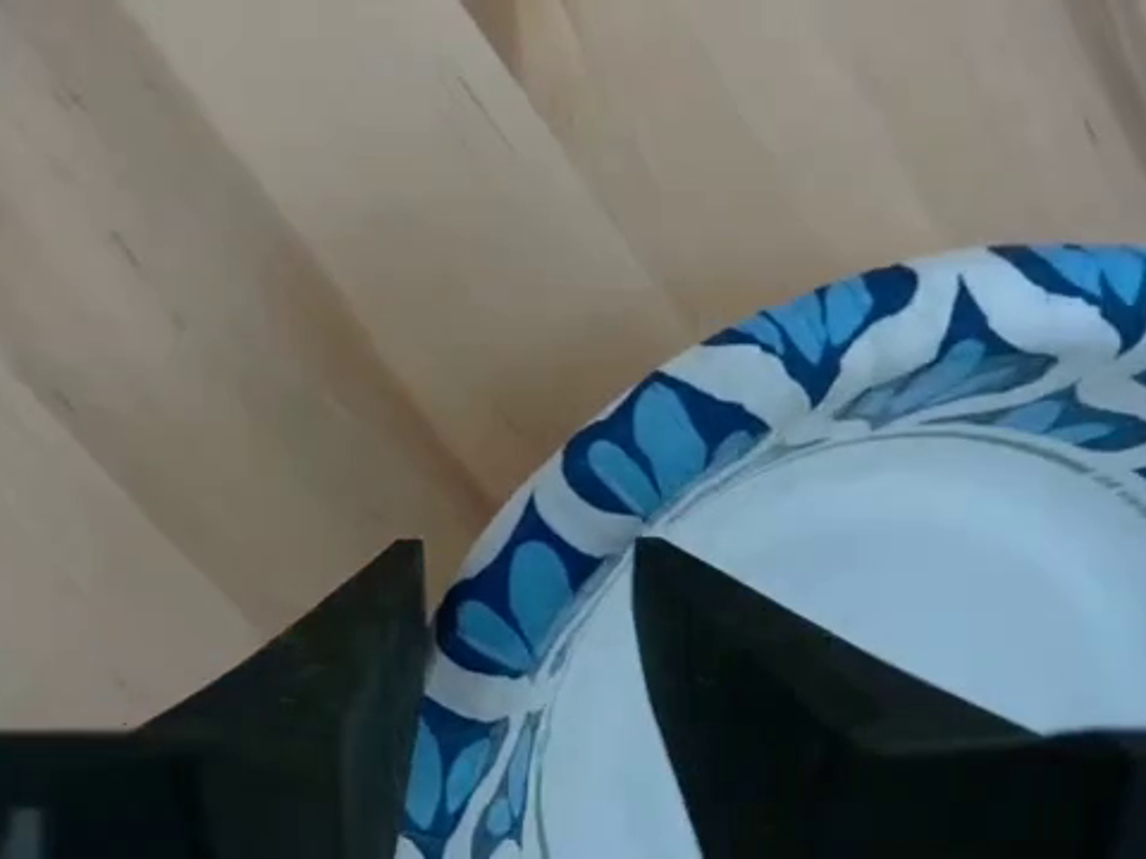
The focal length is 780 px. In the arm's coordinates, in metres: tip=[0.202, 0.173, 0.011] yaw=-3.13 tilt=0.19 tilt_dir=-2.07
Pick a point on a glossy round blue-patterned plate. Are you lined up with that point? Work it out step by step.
Glossy round blue-patterned plate: pixel (934, 449)
Going straight down, the gripper lands at: (541, 566)
Offset right in the picture ≈ 0.072 m
Offset up in the picture ≈ 0.011 m
Picture right, in the arm's axes = (cos(yaw), sin(yaw)) = (cos(-3.13), sin(-3.13)) = (-1.000, -0.012)
Picture up, in the arm's axes = (-sin(yaw), cos(yaw)) = (0.012, -1.000)
Move = offset right · picture right + offset up · picture up = 0.072 · (-1.000, -0.012) + 0.011 · (0.012, -1.000) = (-0.072, -0.012) m
New position = tip + move = (0.202, 0.173) + (-0.072, -0.012) = (0.130, 0.161) m
Distance to move = √((-0.072)² + (-0.012)²) = 0.073 m
Lined up (within 0.02 m)? 0.073 ≥ 0.02, so no
